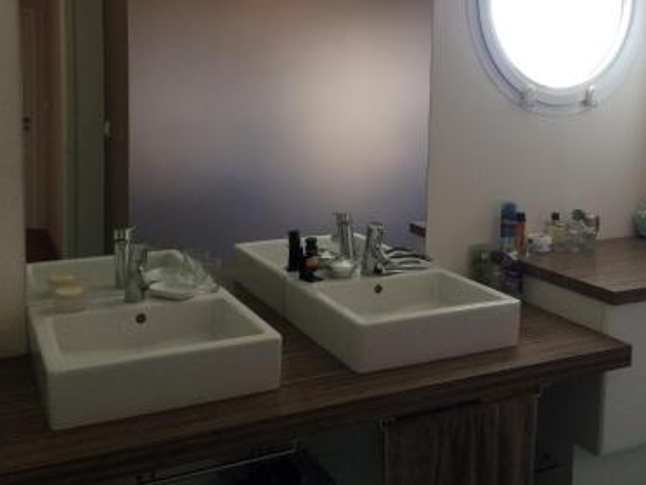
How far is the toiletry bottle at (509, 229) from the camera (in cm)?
237.7
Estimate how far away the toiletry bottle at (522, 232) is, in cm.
237.7
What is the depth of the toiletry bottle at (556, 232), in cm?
247.9
